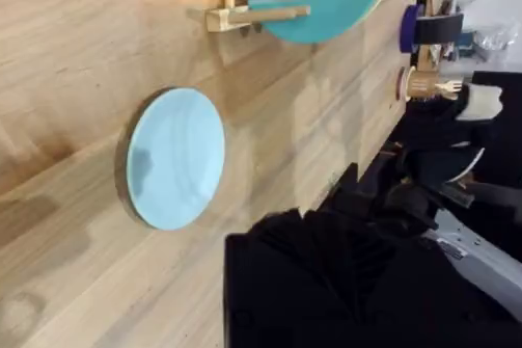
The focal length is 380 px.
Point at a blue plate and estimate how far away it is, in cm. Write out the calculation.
Pixel: (175, 152)
Edge pixels: (175, 89), (175, 229)
Size in the image = 229 - 89 = 140 px
Actual size ~ 11.3 cm
Distance = focal length * actual size / size in the image = 380 * 11.3 / 140 = 30.7 cm
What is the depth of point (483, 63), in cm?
201.0
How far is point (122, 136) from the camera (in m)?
0.266
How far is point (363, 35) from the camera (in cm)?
62.0
